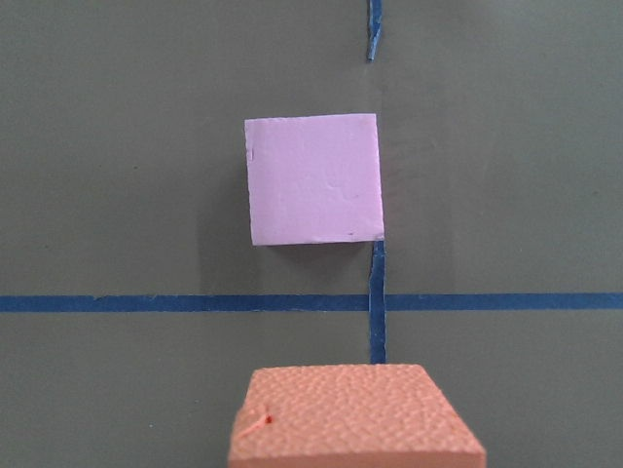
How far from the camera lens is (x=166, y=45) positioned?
0.272m

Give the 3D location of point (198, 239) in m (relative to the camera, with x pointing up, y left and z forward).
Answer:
(-0.002, 0.067, 0.268)

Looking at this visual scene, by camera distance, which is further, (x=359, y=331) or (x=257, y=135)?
(x=359, y=331)

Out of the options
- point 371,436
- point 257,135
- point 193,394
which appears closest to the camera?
point 371,436

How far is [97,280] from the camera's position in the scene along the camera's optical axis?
26.7 centimetres

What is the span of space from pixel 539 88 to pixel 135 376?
11.66 inches

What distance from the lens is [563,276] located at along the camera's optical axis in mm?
270

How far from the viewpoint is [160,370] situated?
266mm

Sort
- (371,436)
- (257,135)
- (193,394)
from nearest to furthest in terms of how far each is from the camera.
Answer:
(371,436) < (257,135) < (193,394)

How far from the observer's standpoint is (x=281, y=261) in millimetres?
268

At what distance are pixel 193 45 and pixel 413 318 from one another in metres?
0.209

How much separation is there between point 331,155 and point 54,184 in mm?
172

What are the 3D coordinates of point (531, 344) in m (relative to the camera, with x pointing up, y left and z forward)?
(-0.064, -0.130, 0.268)

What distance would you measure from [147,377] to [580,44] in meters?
0.328

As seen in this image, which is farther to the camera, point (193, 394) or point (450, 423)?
point (193, 394)

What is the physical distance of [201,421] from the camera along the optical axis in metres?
0.265

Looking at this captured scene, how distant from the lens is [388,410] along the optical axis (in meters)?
0.100

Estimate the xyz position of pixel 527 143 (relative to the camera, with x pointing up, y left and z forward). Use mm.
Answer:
(56, -129, 272)

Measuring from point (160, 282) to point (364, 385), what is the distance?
18.7 centimetres

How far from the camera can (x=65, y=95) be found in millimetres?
270

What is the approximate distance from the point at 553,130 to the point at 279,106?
165mm

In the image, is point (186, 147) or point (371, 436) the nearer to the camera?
point (371, 436)

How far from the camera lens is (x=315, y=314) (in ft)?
0.878
